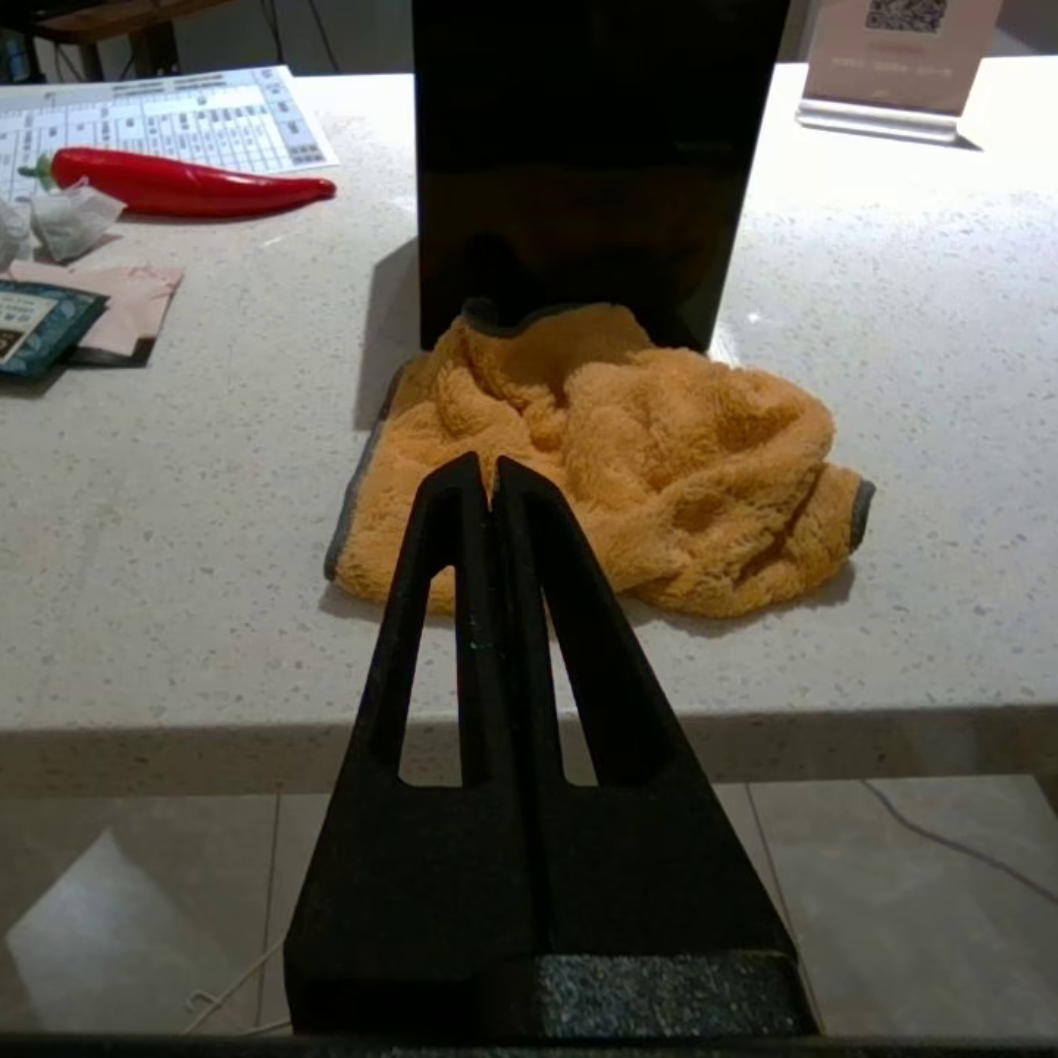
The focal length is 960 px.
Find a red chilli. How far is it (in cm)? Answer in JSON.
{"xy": [184, 182], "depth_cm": 55.1}
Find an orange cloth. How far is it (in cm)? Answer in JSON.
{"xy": [625, 470], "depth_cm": 35.2}
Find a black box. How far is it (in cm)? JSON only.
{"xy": [595, 147], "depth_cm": 37.5}
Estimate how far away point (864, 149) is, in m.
0.616
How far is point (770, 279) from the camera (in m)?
0.493
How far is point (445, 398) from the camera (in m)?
0.387
